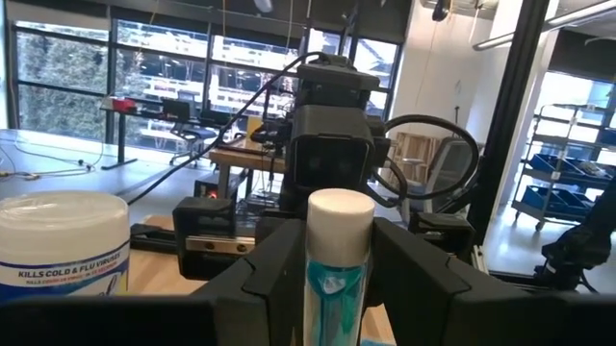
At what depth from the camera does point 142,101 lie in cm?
395.7

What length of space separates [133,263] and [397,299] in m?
0.632

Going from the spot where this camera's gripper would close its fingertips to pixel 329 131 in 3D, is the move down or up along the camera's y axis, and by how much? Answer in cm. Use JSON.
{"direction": "up", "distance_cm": 4.5}

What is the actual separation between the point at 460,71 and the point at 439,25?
68.2 centimetres

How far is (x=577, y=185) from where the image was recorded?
12.424ft

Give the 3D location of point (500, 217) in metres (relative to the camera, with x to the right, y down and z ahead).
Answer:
(2.580, 0.568, 4.197)

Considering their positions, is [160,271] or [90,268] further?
[160,271]

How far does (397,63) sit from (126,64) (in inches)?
148.12

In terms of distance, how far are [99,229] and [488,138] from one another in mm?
672

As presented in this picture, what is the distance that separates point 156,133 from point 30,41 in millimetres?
2074

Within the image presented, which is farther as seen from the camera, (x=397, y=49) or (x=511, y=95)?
(x=397, y=49)

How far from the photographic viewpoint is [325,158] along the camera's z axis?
0.189m

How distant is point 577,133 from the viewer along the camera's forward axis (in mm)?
4017

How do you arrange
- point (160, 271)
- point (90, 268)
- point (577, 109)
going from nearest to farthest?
point (90, 268)
point (160, 271)
point (577, 109)

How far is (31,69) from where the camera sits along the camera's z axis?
14.049ft

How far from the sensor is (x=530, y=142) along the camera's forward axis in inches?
167.65

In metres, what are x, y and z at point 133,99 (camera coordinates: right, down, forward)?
(-2.237, -0.969, 3.916)

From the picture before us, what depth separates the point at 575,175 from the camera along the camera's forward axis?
3.754m

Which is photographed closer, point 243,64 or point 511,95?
point 511,95

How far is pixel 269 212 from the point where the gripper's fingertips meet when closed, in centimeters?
9.3

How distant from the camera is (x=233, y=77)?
427.8 centimetres

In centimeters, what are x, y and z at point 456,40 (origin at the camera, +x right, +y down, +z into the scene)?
(198.5, -183.0, 418.0)

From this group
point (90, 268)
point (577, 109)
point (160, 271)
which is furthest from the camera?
point (577, 109)

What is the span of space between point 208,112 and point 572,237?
155.12 inches

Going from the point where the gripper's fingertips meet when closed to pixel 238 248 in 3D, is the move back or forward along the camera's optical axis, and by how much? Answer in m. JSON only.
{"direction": "forward", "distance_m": 0.088}

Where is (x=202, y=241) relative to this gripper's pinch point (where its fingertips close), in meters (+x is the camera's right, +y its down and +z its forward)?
(-0.077, 0.022, 0.084)

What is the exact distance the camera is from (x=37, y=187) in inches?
119.23
